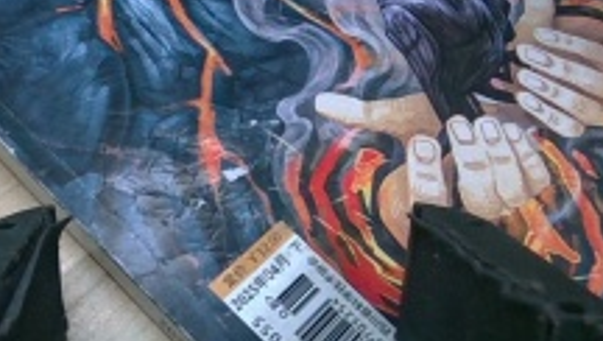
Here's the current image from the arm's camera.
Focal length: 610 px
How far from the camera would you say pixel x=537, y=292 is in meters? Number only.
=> 0.072
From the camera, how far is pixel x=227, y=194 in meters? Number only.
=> 0.115
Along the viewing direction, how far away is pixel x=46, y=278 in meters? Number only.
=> 0.077
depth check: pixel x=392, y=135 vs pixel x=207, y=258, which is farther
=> pixel x=392, y=135
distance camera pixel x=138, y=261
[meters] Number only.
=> 0.102
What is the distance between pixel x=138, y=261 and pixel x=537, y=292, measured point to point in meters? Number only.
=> 0.061
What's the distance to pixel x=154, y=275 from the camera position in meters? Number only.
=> 0.101
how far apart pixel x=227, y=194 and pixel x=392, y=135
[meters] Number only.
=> 0.040
